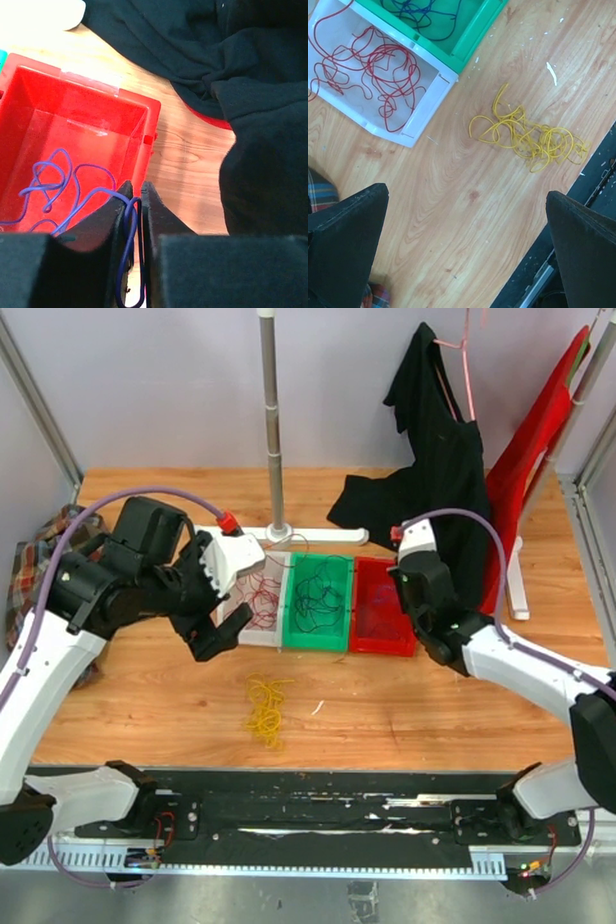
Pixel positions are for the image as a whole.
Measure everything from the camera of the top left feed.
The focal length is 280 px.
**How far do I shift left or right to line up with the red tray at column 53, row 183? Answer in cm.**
8.4 centimetres left

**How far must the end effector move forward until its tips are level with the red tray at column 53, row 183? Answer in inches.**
2.5 inches

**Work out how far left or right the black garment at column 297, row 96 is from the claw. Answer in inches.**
2.5 inches right

